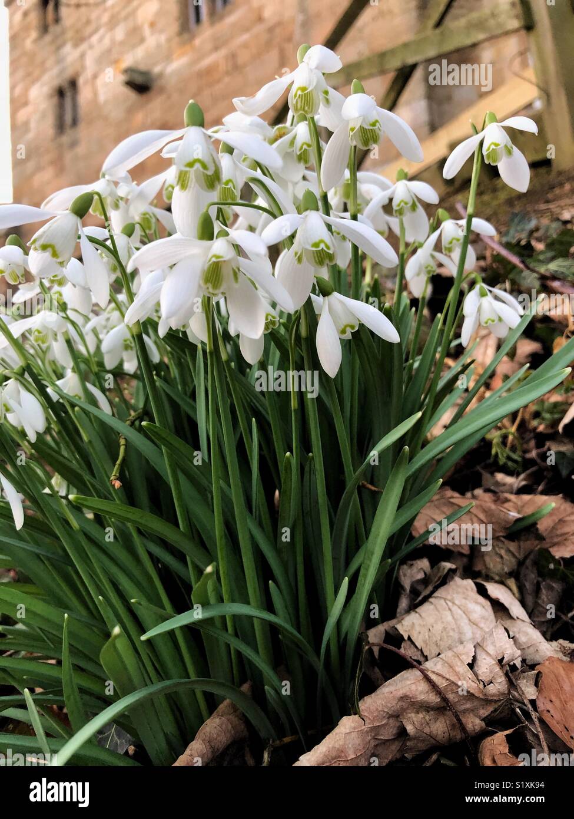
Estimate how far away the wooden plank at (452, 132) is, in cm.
63.8
